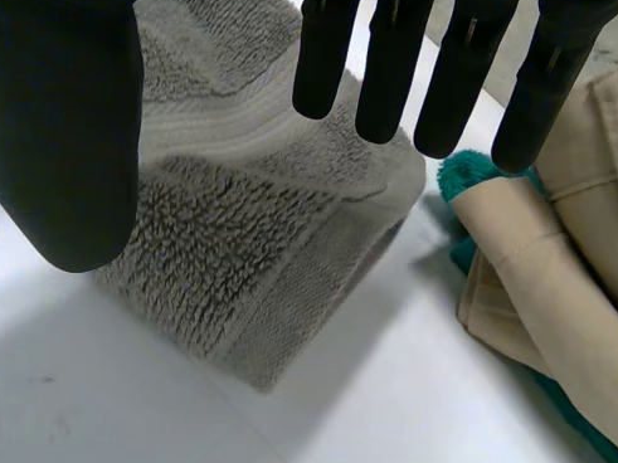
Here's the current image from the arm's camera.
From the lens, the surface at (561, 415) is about 0.223 m away.
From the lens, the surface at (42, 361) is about 0.121 m away.
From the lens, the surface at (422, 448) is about 0.168 m away.
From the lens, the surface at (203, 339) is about 0.144 m away.
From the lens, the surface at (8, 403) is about 0.111 m away.
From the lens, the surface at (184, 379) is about 0.138 m away.
